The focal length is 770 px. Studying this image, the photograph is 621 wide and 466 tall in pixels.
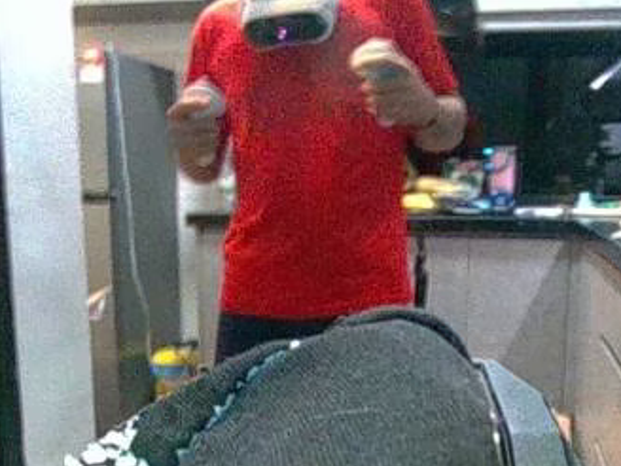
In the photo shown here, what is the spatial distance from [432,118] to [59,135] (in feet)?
1.847

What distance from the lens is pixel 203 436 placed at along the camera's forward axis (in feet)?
0.279

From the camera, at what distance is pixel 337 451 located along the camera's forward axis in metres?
0.074

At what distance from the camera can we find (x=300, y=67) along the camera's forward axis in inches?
46.48

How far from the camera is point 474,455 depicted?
7.6cm

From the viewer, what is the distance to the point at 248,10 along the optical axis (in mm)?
1151

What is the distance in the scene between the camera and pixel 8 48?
1.075 meters

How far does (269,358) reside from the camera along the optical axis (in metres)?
0.102

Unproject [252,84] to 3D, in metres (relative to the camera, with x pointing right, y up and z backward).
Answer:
(-0.087, 0.228, -1.203)

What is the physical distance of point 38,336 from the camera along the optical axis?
112.5 centimetres

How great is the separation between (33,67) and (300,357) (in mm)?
1131

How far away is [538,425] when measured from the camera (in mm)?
94

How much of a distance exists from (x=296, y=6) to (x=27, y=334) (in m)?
0.607

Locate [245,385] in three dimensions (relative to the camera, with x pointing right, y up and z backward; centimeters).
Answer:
(-0.8, -1.8, -9.0)

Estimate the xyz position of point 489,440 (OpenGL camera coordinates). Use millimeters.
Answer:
(20, -23, -81)

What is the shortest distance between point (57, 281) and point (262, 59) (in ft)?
1.507
